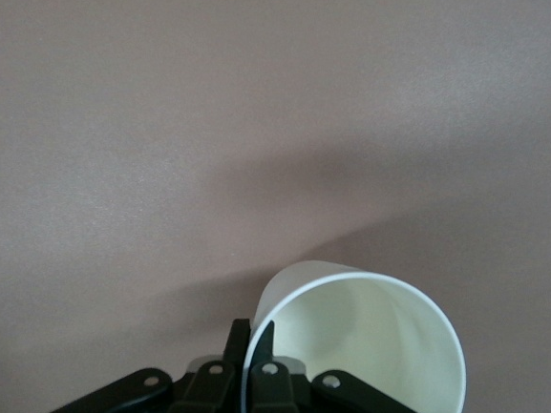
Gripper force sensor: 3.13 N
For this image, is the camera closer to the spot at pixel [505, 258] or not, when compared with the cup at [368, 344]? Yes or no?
No
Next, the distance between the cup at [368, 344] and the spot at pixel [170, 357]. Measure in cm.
roughly 12.6 cm
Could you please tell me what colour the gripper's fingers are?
The gripper's fingers are black.
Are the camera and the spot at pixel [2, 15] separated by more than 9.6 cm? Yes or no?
Yes
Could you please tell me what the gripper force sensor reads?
The gripper force sensor reads 3.13 N.
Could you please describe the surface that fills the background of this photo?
A plain, smooth greyish-brown surface
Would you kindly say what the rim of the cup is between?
The rim of the cup is between the gripper's fingers.
